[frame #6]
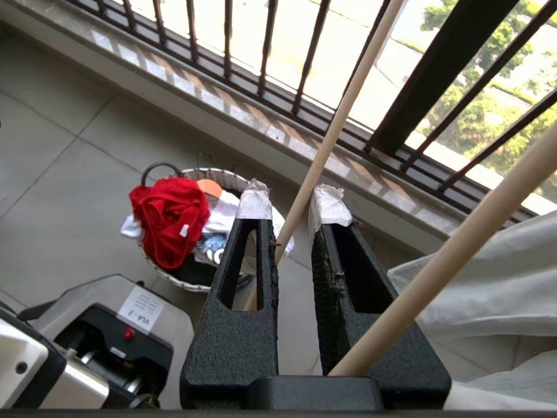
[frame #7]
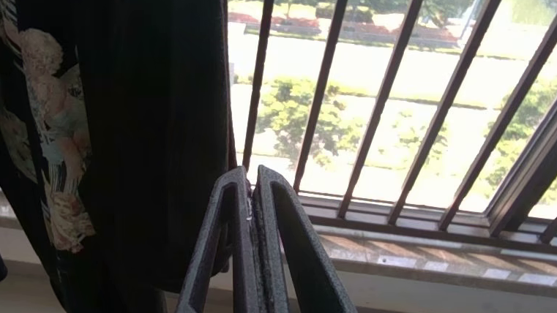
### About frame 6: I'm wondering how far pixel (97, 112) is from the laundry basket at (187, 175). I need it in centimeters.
Approximately 66.7 centimeters

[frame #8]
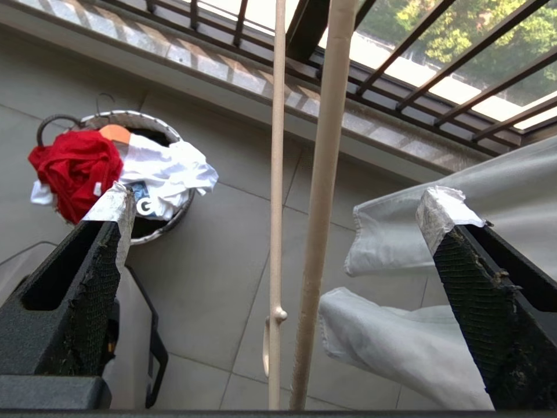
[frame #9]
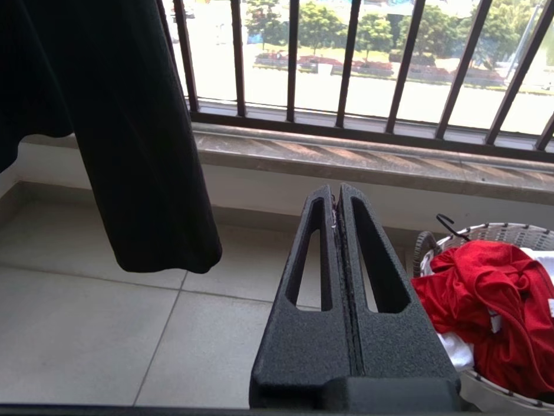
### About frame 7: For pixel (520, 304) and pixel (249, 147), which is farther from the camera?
Pixel (520, 304)

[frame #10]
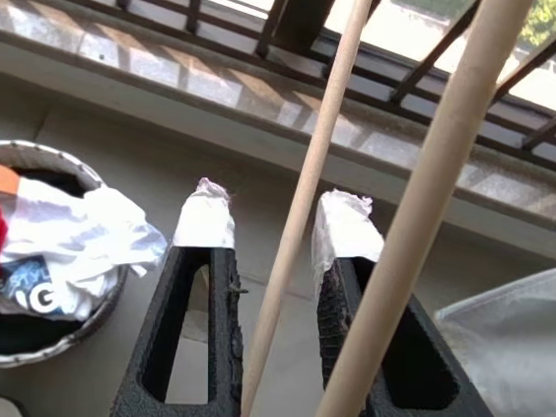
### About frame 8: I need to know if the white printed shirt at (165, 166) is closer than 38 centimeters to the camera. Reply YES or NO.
NO

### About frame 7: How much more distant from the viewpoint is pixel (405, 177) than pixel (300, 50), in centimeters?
Approximately 22.5 centimeters

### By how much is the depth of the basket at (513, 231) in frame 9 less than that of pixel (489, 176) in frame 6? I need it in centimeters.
35.6 centimeters

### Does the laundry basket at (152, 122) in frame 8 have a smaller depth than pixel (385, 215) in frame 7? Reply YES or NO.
YES

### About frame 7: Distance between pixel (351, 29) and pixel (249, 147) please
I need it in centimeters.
Approximately 32.4 centimeters

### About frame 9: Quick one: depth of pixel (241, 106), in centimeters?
Approximately 97.4 centimeters

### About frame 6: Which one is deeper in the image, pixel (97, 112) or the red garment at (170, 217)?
Pixel (97, 112)

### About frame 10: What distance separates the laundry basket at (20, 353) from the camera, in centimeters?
Approximately 93.0 centimeters

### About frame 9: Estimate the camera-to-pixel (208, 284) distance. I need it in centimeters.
Approximately 101.1 centimeters

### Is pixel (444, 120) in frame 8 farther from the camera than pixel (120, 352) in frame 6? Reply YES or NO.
YES

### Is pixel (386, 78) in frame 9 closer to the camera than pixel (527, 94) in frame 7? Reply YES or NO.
YES

